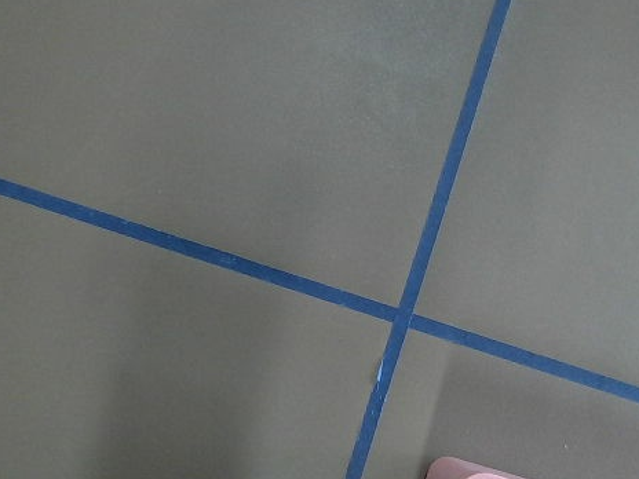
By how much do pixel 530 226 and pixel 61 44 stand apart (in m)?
0.336

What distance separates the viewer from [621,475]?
0.401 meters

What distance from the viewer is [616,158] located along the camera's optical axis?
43.3 centimetres

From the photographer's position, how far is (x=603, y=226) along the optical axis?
0.426 meters

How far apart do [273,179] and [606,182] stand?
0.226m

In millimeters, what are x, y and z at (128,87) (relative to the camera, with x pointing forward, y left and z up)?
(431, 126, 101)

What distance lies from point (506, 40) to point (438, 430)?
0.269m

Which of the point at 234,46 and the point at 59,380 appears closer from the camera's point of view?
the point at 59,380

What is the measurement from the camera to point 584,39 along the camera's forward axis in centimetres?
44.6

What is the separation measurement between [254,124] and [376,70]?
91mm

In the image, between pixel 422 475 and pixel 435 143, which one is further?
pixel 435 143

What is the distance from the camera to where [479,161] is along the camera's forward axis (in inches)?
16.93

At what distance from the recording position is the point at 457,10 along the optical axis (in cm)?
44.6

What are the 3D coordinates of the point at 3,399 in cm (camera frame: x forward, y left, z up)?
(39.9, 19.7, -10.0)

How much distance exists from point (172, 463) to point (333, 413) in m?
0.105

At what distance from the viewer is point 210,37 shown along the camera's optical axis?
0.438 metres

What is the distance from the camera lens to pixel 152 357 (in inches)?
15.95

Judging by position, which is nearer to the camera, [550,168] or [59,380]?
[59,380]

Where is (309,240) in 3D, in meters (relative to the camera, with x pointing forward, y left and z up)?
(0.419, 0.007, -0.001)

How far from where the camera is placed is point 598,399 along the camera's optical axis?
40.8 centimetres

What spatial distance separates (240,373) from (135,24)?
0.243 metres
